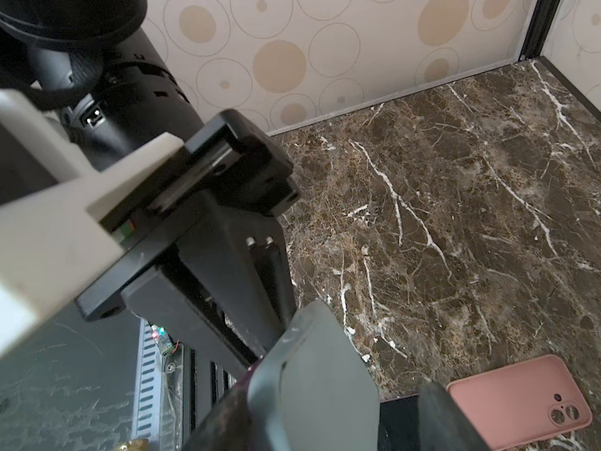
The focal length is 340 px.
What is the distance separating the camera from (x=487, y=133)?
58.4 cm

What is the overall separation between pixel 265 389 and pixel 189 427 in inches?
16.59

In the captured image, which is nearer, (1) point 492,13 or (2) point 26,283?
(2) point 26,283

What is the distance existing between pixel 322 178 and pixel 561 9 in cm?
57.5

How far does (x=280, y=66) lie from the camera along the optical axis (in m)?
0.650

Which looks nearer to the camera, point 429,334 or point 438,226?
point 429,334

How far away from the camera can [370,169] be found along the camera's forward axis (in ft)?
1.971

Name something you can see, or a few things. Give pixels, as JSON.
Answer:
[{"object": "grey case", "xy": [317, 418]}]

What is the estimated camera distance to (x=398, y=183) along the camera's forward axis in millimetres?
573

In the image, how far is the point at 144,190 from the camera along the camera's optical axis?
13.8 cm

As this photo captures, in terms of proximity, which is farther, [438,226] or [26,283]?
[438,226]

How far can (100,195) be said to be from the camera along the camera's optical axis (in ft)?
0.301

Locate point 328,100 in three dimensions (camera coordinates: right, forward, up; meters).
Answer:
(0.065, 0.728, 0.259)

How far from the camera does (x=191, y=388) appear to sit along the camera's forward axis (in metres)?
0.485

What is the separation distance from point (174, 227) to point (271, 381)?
0.212ft

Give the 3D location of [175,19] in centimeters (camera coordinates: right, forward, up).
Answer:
(-20.2, 56.2, 31.7)

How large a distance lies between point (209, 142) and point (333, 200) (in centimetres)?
46.2

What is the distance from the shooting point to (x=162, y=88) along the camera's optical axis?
0.168 m
